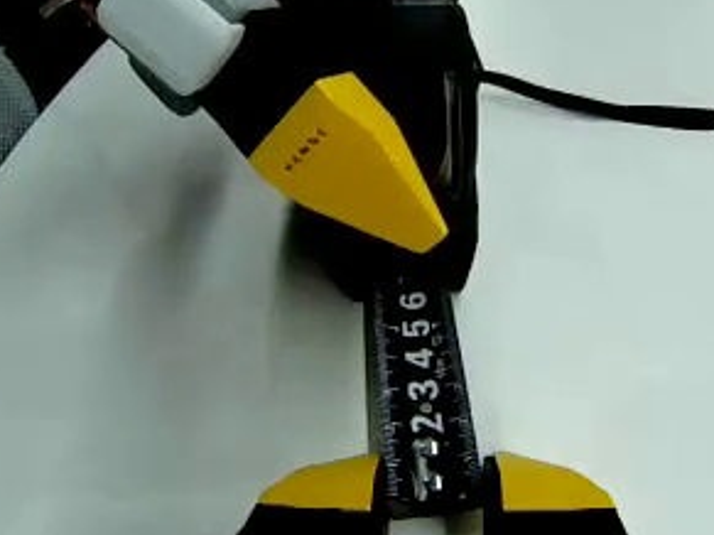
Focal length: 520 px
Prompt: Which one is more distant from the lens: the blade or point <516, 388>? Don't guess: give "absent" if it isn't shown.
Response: Point <516, 388>

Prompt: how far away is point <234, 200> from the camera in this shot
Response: 0.215 metres

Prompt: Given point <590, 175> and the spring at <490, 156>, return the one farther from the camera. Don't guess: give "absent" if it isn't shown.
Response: absent

